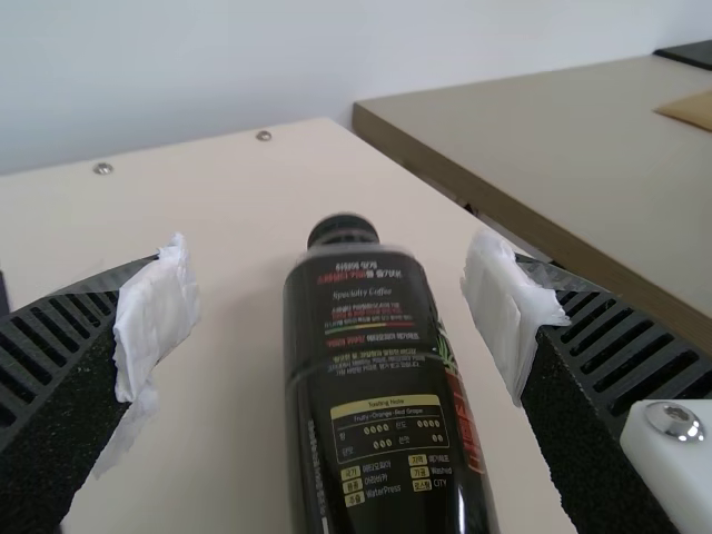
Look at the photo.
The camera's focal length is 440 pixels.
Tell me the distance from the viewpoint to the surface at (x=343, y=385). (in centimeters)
12.3
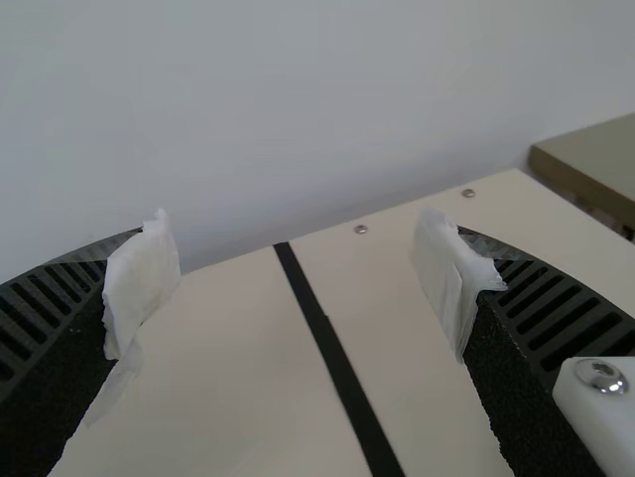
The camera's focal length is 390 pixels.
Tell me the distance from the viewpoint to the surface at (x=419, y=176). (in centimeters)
49.7
